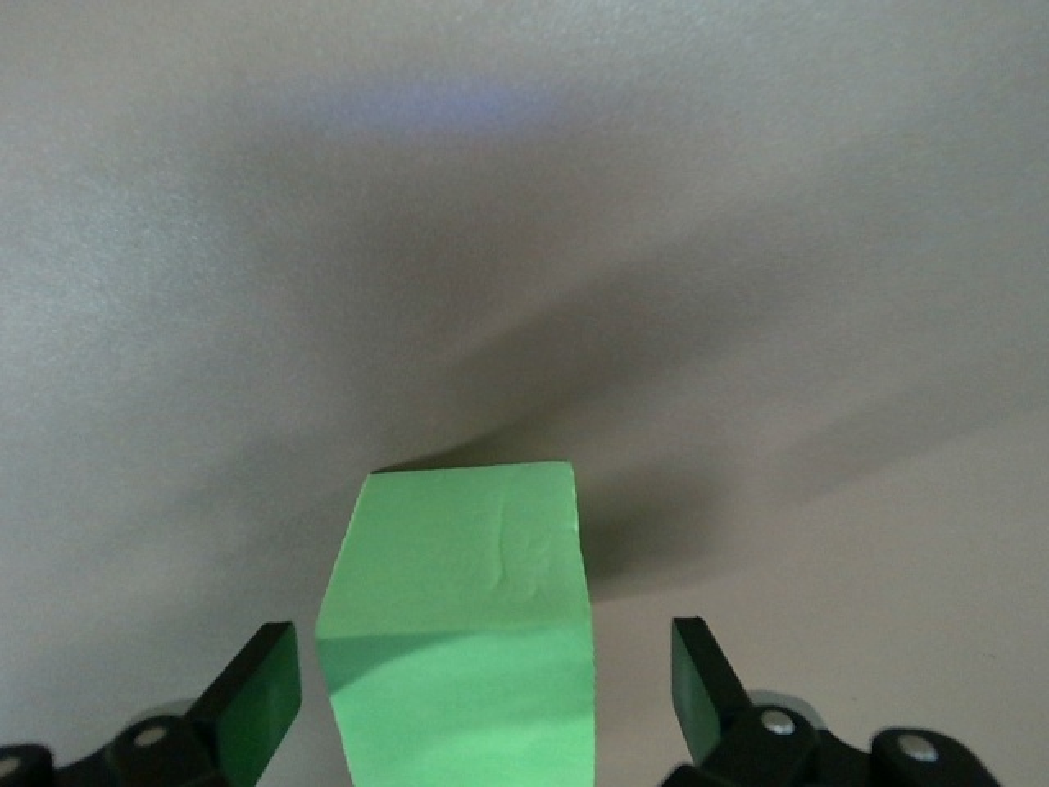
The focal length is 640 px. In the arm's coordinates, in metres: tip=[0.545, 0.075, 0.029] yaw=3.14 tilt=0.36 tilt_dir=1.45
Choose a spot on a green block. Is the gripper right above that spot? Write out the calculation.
Green block: at (456, 638)
Spot straight below the gripper: (486, 627)
Offset right in the image ~ -0.002 m
Offset up in the image ~ 0.028 m
Image right, in the arm's axes = (cos(yaw), sin(yaw)) = (cos(3.14), sin(3.14)) = (-1.000, 0.002)
Image up, in the arm's axes = (-sin(yaw), cos(yaw)) = (-0.002, -1.000)
Move = offset right * image right + offset up * image up = -0.002 * (-1.000, 0.002) + 0.028 * (-0.002, -1.000) = (0.002, -0.028) m
Goal = tip + move = (0.545, 0.075) + (0.002, -0.028) = (0.547, 0.047) m
Length of the move = sqrt(0.002**2 + (-0.028)**2) = 0.028 m
Lined up (within 0.02 m)? 0.028 >= 0.02, so no
